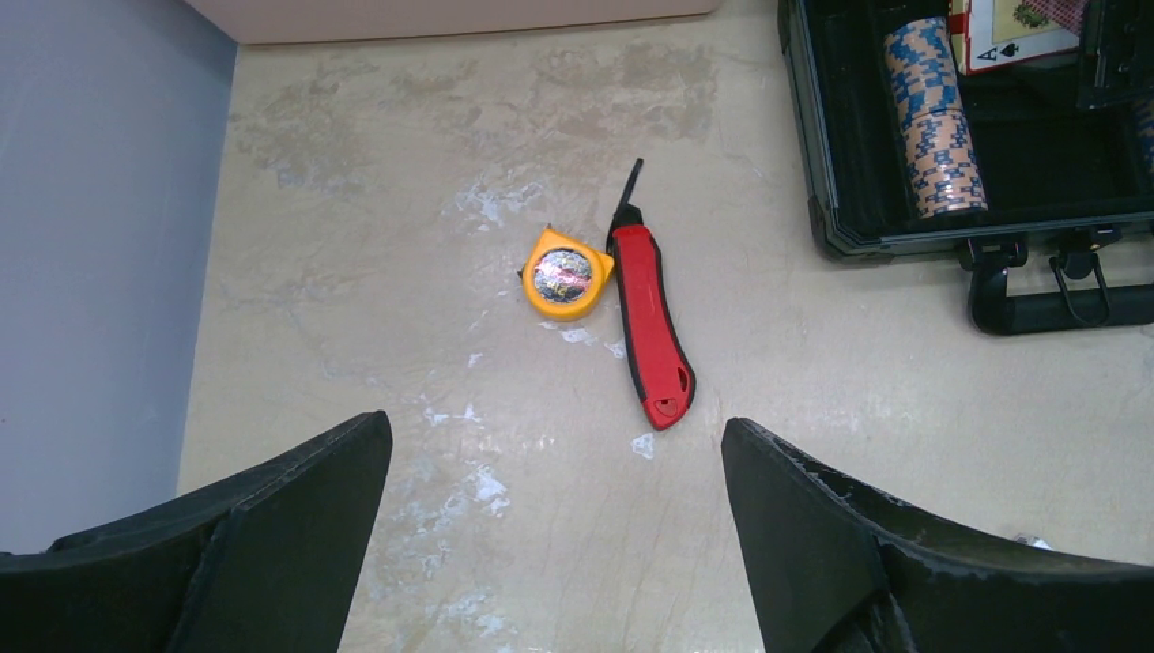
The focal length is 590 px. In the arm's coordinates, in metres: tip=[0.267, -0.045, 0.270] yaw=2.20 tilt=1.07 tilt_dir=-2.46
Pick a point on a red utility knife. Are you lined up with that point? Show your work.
Red utility knife: pixel (663, 377)
Going straight down, the gripper lands at: (607, 451)
Gap right in the image: about 0.038 m
Gap up in the image: about 0.047 m
Image right, in the arm's axes = (cos(yaw), sin(yaw)) = (cos(2.20), sin(2.20)) = (-0.589, 0.808)
Image up, in the arm's axes = (-sin(yaw), cos(yaw)) = (-0.808, -0.589)
Move = gap right * image right + gap up * image up = 0.038 * (-0.589, 0.808) + 0.047 * (-0.808, -0.589) = (-0.060, 0.003) m
New position = tip + move = (0.267, -0.045) + (-0.060, 0.003) = (0.207, -0.042) m
Length of the move = sqrt((-0.060)^2 + 0.003^2) = 0.060 m
Lined up (within 0.02 m)? 0.060 >= 0.02, so no
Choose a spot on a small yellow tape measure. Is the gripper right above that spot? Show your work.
Small yellow tape measure: pixel (566, 271)
Going straight down, the gripper lands at: (607, 451)
Gap right in the image: about -0.026 m
Gap up in the image: about 0.120 m
Image right, in the arm's axes = (cos(yaw), sin(yaw)) = (cos(2.20), sin(2.20)) = (-0.589, 0.808)
Image up, in the arm's axes = (-sin(yaw), cos(yaw)) = (-0.808, -0.589)
Move = gap right * image right + gap up * image up = -0.026 * (-0.589, 0.808) + 0.120 * (-0.808, -0.589) = (-0.082, -0.092) m
New position = tip + move = (0.267, -0.045) + (-0.082, -0.092) = (0.185, -0.137) m
Length of the move = sqrt((-0.082)^2 + (-0.092)^2) = 0.123 m
Lined up (within 0.02 m)? 0.123 >= 0.02, so no
